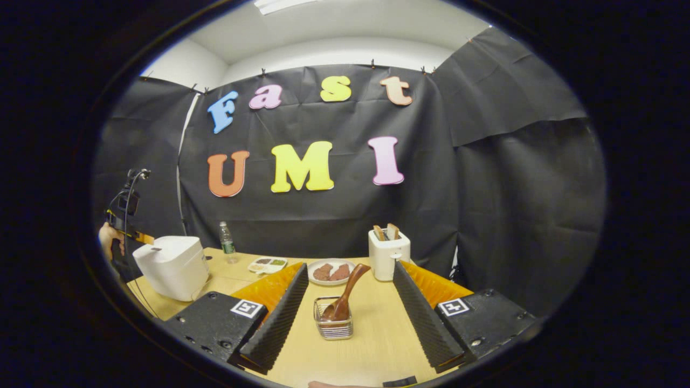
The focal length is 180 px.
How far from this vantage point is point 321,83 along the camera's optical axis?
970 millimetres

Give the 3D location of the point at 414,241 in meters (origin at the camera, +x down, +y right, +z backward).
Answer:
(0.296, 0.407, -0.955)

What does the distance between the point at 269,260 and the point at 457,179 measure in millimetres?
1168

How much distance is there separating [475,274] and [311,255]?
99.2 centimetres

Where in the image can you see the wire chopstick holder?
[334,323]

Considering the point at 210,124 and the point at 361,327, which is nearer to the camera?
the point at 361,327

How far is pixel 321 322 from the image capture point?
0.268 m

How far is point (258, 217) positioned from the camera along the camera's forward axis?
95.4cm

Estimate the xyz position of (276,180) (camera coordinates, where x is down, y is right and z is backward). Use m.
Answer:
(-0.118, -0.418, -0.972)

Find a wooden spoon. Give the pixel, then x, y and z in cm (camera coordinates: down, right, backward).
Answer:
(345, 296), at (25.2, -0.4, -33.0)

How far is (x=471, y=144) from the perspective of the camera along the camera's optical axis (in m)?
0.759

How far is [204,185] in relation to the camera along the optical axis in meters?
0.902

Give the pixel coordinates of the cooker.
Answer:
(172, 272)

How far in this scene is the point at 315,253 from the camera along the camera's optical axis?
3.185 feet

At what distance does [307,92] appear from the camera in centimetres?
97.7

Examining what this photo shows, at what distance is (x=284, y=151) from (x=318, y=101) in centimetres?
45.2

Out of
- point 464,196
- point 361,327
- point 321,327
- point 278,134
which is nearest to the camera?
point 321,327

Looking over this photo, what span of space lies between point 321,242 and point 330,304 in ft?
2.120

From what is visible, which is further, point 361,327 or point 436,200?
point 436,200

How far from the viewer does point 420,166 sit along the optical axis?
941 millimetres
